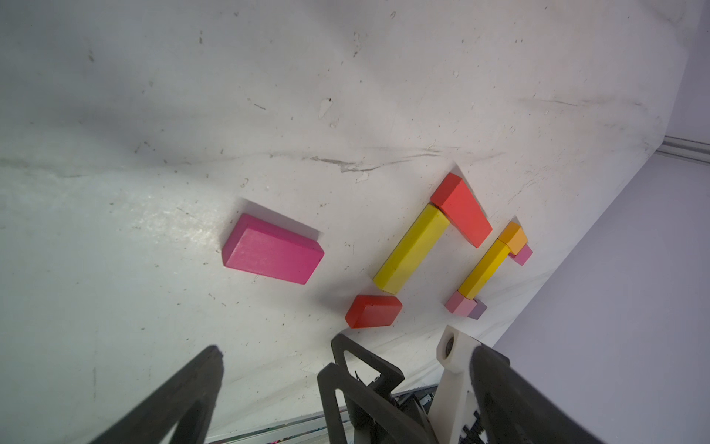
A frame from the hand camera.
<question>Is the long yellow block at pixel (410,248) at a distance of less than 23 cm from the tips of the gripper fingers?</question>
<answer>Yes.</answer>
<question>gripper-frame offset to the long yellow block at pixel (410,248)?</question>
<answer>Right: 5.7 cm / down: 4.0 cm / forward: 13.3 cm.</answer>
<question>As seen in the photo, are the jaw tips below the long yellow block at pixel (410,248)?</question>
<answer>Yes.</answer>
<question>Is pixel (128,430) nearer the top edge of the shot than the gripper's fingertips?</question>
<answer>No.</answer>
